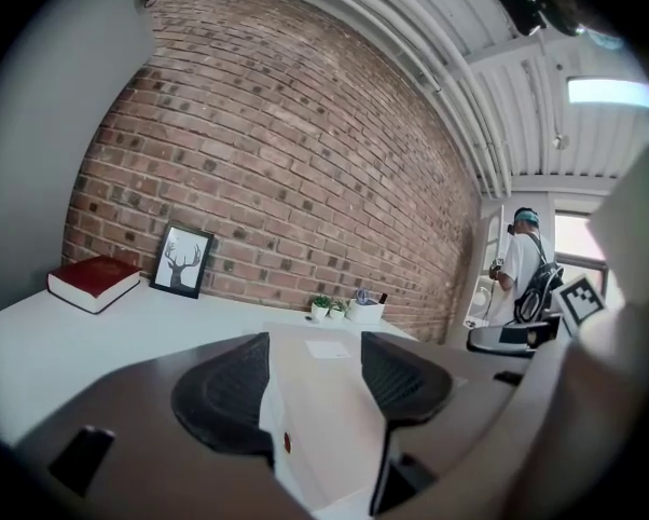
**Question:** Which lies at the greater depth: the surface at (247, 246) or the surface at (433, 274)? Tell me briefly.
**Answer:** The surface at (433, 274) is more distant.

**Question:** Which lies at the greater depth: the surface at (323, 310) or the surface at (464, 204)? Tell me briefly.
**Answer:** The surface at (464, 204) is more distant.

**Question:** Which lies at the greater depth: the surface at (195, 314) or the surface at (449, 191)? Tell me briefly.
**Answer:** The surface at (449, 191) is more distant.

